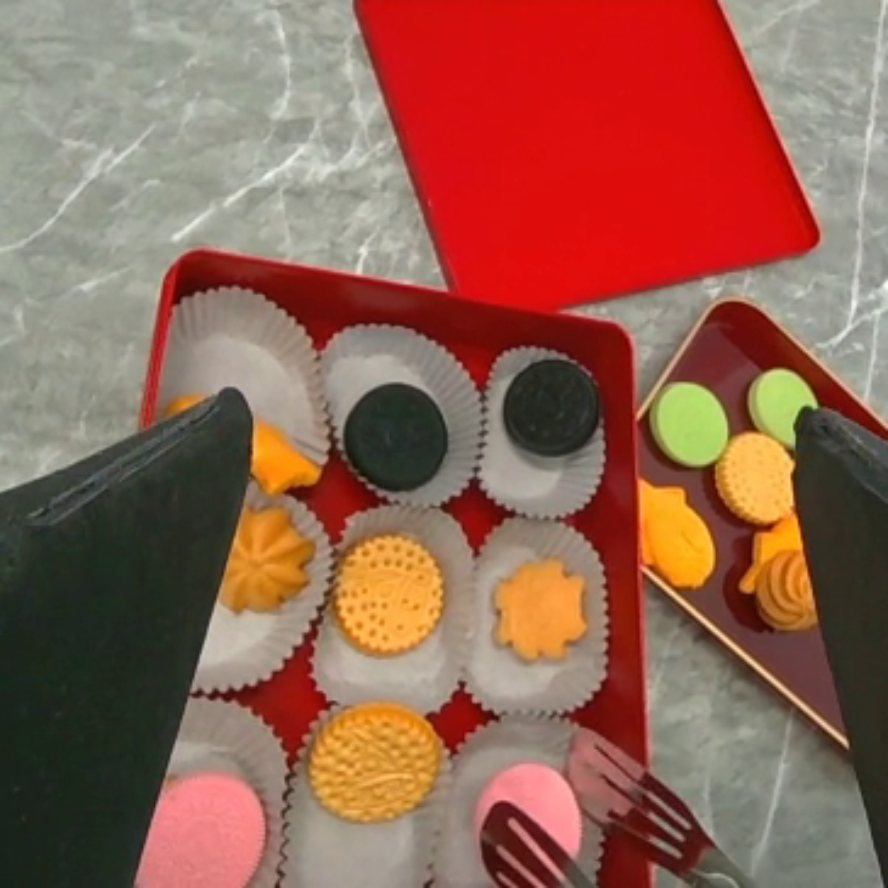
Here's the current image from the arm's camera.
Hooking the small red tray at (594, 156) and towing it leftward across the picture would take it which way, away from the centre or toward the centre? toward the centre
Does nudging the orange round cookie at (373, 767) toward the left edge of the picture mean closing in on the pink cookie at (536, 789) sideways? no
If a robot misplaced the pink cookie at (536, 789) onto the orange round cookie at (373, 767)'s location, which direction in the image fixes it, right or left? right
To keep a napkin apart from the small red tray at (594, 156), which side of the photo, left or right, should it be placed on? left
